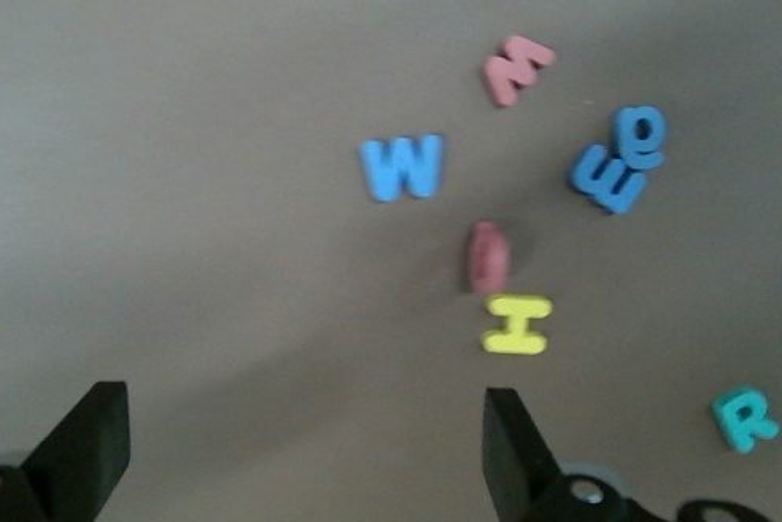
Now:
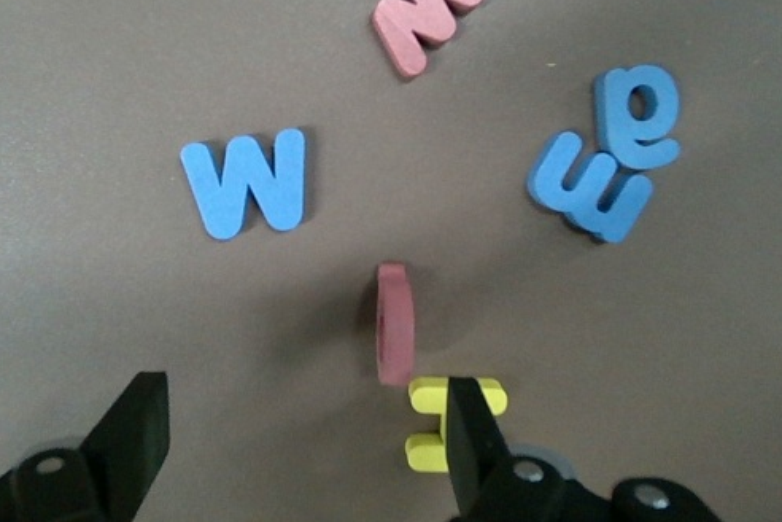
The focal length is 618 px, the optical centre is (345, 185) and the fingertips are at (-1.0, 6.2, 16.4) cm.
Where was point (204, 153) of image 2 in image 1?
[375, 146]
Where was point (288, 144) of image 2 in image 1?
[430, 144]
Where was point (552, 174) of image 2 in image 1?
[585, 169]
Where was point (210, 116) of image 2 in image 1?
[379, 124]
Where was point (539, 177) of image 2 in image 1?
[577, 171]
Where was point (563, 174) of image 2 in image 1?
[592, 170]
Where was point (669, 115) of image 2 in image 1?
[659, 137]
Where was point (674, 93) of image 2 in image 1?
[662, 123]
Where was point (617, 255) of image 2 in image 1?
[621, 221]
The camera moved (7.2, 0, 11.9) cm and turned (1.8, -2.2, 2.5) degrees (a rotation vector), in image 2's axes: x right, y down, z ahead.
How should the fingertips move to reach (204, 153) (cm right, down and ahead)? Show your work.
Same point in image 1: (375, 146)
Lens distortion: small
Without the rotation = (375, 146) rotated by (-1.8, 2.2, -2.5) degrees = (397, 164)
Shift in x = 397 - 204 = 193 px
Pixels from centre = 397 - 345 = 52 px
Depth = (focal length * move right - pixels from centre * move ahead) / shift = (618 * 7.2 - 52 * 11.9) / 193 = (4449.6 - 618.8) / 193 = 3830.8 / 193 = 19.8 cm
Right of the camera = (x - centre x) * depth / focal length = (204 - 345) * 19.8 / 618 = -4.5 cm
Down from the camera = (y - centre y) * depth / focal length = (153 - 185) * 19.8 / 618 = -1.0 cm
Offset = (right, down, depth) - fingertips = (-4.5, -1.0, 19.8) - (-1.0, 6.2, 16.4) = (-3.5, -7.2, 3.4) cm
Between the fingers? no
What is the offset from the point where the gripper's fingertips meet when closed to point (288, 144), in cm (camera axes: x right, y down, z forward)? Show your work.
Same point in image 1: (430, 144)
Lens distortion: small
Without the rotation = (430, 144) rotated by (-1.8, 2.2, -2.5) degrees = (453, 159)
Shift in x = 453 - 288 = 165 px
Pixels from centre = 453 - 345 = 108 px
Depth = (focal length * move right - pixels from centre * move ahead) / shift = (618 * 7.2 - 108 * 11.9) / 165 = (4449.6 - 1285.2) / 165 = 3164.4 / 165 = 19.2 cm
Right of the camera = (x - centre x) * depth / focal length = (288 - 345) * 19.2 / 618 = -1.8 cm
Down from the camera = (y - centre y) * depth / focal length = (144 - 185) * 19.2 / 618 = -1.3 cm
Offset = (right, down, depth) - fingertips = (-1.8, -1.3, 19.2) - (-1.0, 6.2, 16.4) = (-0.8, -7.5, 2.8) cm
Between the fingers? no
